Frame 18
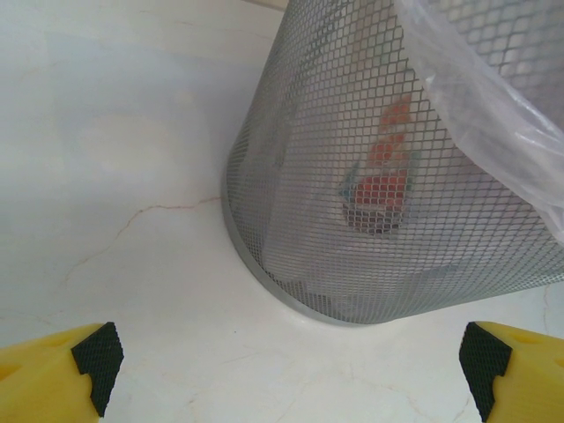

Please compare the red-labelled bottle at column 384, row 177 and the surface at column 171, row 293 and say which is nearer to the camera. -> red-labelled bottle at column 384, row 177
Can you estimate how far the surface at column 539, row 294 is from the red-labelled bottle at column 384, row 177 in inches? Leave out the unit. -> 14.8
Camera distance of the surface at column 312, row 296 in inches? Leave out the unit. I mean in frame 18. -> 9.4
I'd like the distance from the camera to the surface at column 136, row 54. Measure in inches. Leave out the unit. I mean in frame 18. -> 12.3
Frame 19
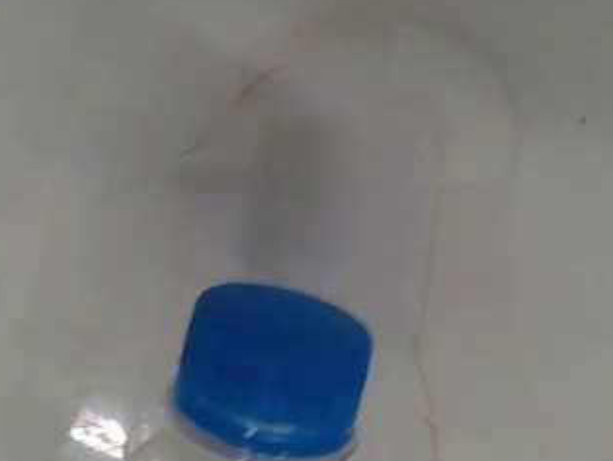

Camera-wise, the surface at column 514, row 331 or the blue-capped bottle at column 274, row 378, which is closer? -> blue-capped bottle at column 274, row 378
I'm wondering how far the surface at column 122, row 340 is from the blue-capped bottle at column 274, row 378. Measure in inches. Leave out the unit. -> 2.2
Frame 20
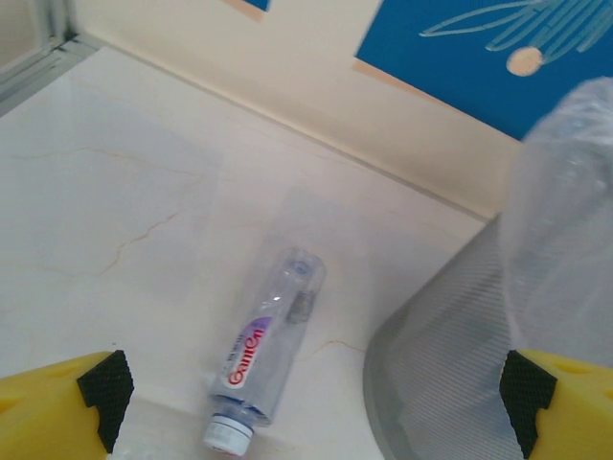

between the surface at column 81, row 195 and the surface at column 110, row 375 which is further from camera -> surface at column 81, row 195
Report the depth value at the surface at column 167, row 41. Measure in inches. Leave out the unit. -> 20.7
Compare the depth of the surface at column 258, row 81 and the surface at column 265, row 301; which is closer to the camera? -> surface at column 265, row 301
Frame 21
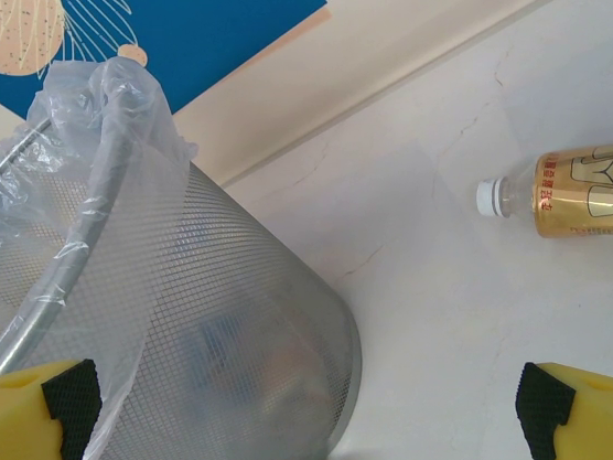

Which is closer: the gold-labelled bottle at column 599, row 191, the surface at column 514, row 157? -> gold-labelled bottle at column 599, row 191
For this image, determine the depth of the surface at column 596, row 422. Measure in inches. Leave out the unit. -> 2.8
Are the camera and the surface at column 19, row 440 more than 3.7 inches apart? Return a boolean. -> false
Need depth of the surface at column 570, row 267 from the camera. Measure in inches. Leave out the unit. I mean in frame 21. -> 12.8
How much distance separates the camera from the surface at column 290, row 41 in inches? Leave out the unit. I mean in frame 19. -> 5.8
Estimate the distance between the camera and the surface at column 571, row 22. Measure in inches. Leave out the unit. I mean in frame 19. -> 5.8
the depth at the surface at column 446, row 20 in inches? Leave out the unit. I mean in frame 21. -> 20.3
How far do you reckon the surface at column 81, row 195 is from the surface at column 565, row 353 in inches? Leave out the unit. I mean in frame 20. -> 16.0
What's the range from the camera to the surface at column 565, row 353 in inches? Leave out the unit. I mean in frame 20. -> 6.6
